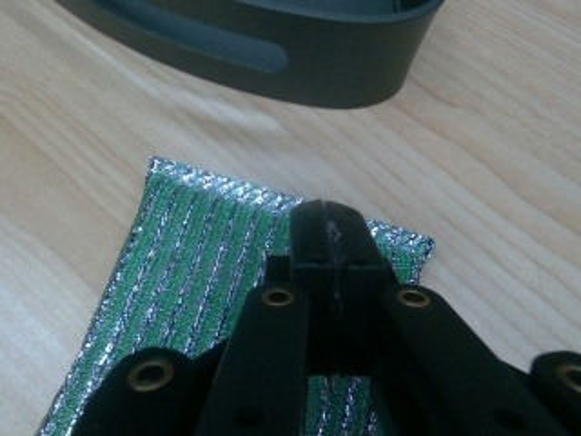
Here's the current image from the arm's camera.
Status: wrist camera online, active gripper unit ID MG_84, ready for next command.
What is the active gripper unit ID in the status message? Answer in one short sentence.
The active gripper unit ID is MG_84.
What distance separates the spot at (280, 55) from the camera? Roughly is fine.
about 5 inches
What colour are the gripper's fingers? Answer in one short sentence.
The gripper's fingers are black.
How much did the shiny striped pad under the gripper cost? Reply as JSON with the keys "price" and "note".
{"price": null, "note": "The price can't be told from the photo."}
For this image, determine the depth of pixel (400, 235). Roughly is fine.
about 5 inches
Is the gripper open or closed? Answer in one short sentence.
The gripper is closed.
